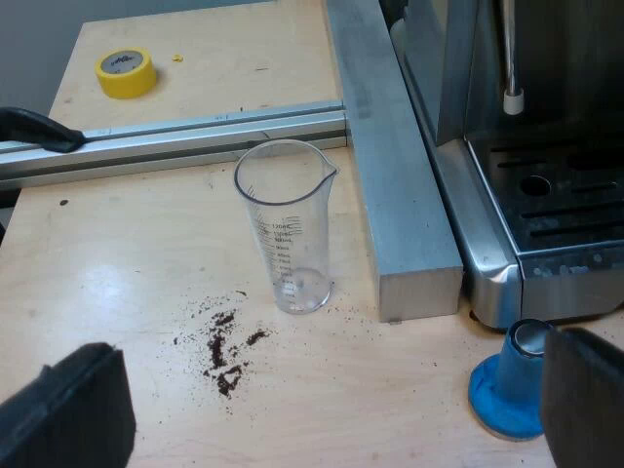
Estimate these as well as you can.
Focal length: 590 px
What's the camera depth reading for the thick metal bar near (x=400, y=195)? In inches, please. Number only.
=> 15.3
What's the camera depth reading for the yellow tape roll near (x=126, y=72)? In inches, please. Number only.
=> 22.3
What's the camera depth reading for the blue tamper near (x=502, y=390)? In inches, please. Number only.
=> 12.5
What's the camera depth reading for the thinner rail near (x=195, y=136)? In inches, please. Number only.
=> 18.9
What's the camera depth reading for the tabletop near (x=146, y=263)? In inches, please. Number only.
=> 17.0
